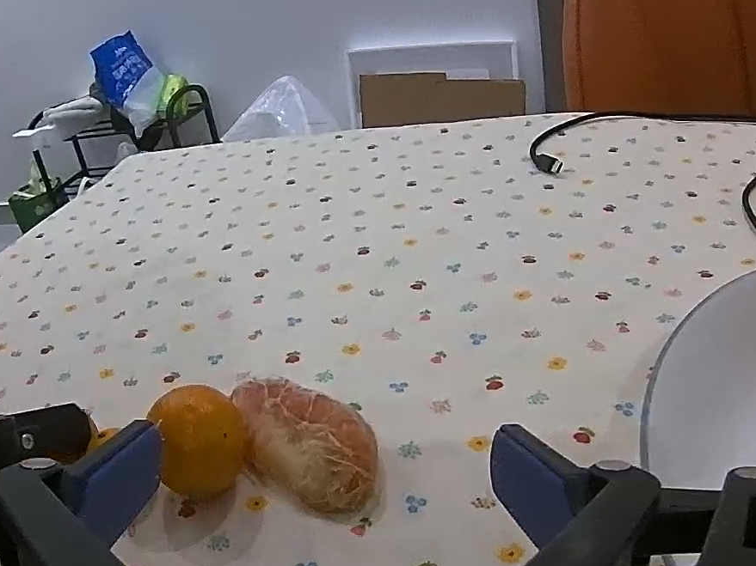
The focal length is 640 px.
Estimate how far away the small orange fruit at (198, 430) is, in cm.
21.9
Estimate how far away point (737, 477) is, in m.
0.080
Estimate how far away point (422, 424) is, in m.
0.234
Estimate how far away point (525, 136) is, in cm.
44.7
